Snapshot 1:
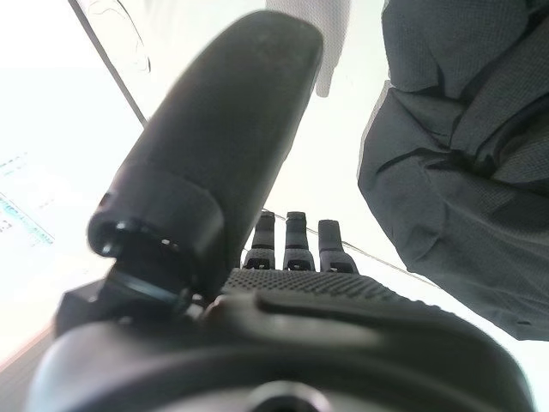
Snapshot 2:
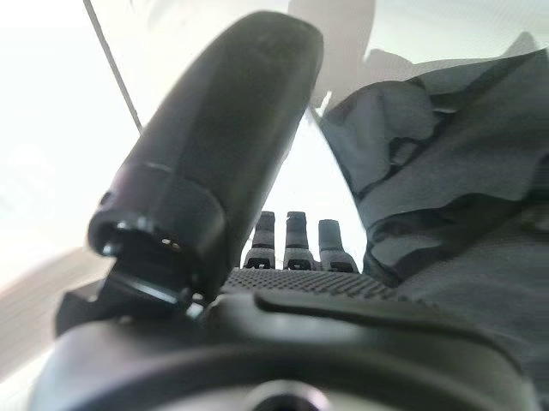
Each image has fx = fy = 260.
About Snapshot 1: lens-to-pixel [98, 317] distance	5.7 centimeters
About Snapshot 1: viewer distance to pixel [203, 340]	5.1 centimeters
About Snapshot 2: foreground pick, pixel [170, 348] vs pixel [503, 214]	pixel [170, 348]
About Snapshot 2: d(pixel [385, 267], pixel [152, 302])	28.2 centimeters
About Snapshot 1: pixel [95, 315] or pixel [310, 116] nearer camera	pixel [95, 315]
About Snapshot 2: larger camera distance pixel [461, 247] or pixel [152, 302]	pixel [461, 247]
